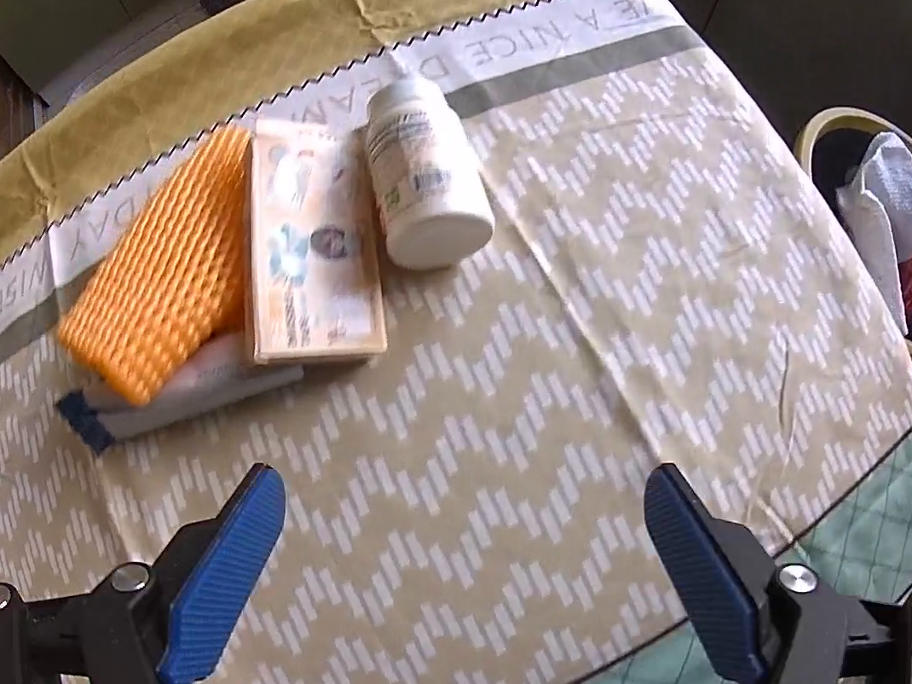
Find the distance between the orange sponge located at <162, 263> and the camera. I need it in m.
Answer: 0.189 m
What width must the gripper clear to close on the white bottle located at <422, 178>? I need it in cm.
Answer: 4.5 cm
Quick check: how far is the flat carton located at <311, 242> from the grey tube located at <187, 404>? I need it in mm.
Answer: 90 mm
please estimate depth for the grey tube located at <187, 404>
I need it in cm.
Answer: 20.6 cm
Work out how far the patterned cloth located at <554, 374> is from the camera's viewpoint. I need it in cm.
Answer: 22.6 cm
